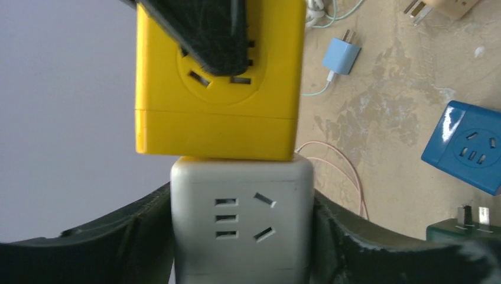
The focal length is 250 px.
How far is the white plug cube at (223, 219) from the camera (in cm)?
9.7
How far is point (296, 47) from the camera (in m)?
0.089
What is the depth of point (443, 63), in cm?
26.8
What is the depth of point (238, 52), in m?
0.082
